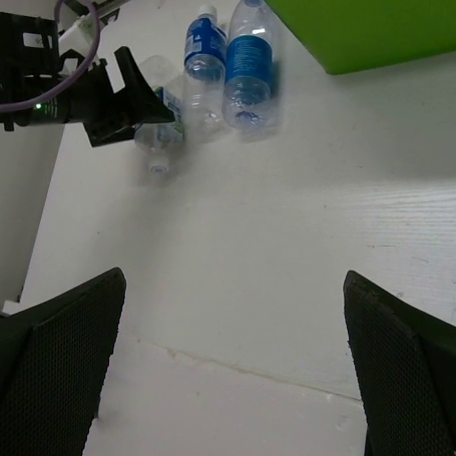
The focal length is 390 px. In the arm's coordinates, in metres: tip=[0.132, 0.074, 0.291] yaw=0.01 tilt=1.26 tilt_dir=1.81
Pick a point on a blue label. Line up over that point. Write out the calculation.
Blue label: at (248, 52)
Going straight down, the gripper lands at: (415, 327)
Offset right in the image ≈ -0.155 m
Offset up in the image ≈ 0.353 m
Image right, in the arm's axes = (cos(yaw), sin(yaw)) = (cos(0.01), sin(0.01)) = (1.000, 0.010)
Image up, in the arm's axes = (-sin(yaw), cos(yaw)) = (-0.010, 1.000)
Move = offset right · image right + offset up · image up = -0.155 · (1.000, 0.010) + 0.353 · (-0.010, 1.000) = (-0.159, 0.351) m
Goal = tip + move = (0.132, 0.074) + (-0.159, 0.351) = (-0.027, 0.425) m
Length of the move = √((-0.159)² + 0.351²) = 0.385 m
Already lined up (within 0.02 m)? 0.385 ≥ 0.02, so no
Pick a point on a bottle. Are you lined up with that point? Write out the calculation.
Bottle: at (248, 107)
Going straight down, the gripper lands at: (415, 327)
Offset right in the image ≈ -0.168 m
Offset up in the image ≈ 0.284 m
Image right, in the arm's axes = (cos(yaw), sin(yaw)) = (cos(0.01), sin(0.01)) = (1.000, 0.010)
Image up, in the arm's axes = (-sin(yaw), cos(yaw)) = (-0.010, 1.000)
Move = offset right · image right + offset up · image up = -0.168 · (1.000, 0.010) + 0.284 · (-0.010, 1.000) = (-0.171, 0.282) m
Goal = tip + move = (0.132, 0.074) + (-0.171, 0.282) = (-0.039, 0.356) m
Length of the move = √((-0.171)² + 0.282²) = 0.330 m
Lined up (within 0.02 m)? 0.330 ≥ 0.02, so no
